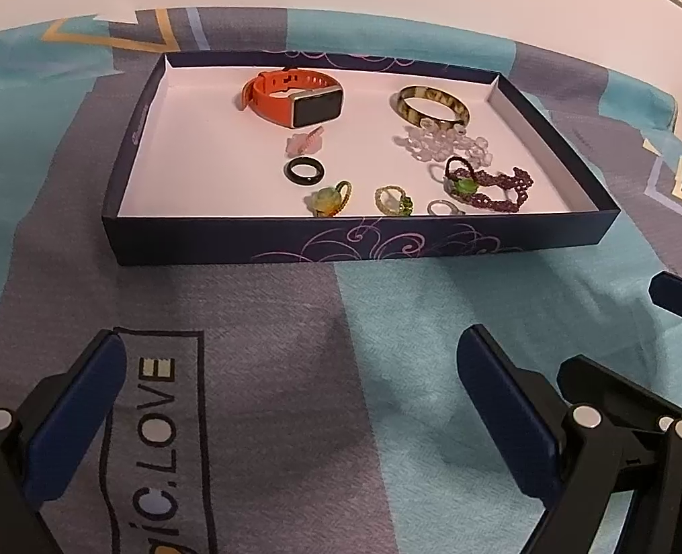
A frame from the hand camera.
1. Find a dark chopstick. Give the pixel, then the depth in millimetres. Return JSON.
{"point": null, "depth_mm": null}
2. Do you see an orange-strapped watch anywhere? Return JSON.
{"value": true}
3. Tell me if the spot at pixel x=189, y=41 is nearer to the camera than 600 mm. Return JSON.
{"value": true}
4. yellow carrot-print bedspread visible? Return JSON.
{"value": false}
5. Now determine: the spot at pixel x=597, y=323 or the spot at pixel x=568, y=462, which is farther from the camera? Return JSON.
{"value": "spot at pixel x=597, y=323"}
6. Find the tray. Give the pixel, then the depth in millimetres. Return JSON.
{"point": [354, 244], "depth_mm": 193}
